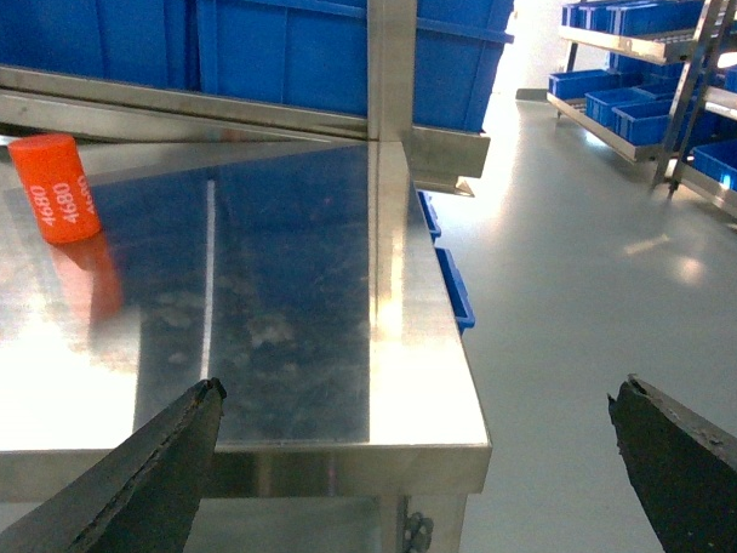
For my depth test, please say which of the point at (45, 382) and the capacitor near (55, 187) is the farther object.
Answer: The capacitor near (55, 187)
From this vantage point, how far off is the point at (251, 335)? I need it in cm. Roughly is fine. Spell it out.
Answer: Thirty-one centimetres
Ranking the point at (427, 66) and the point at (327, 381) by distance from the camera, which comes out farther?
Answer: The point at (427, 66)
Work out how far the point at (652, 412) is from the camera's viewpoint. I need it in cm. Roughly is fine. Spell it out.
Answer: Nine centimetres
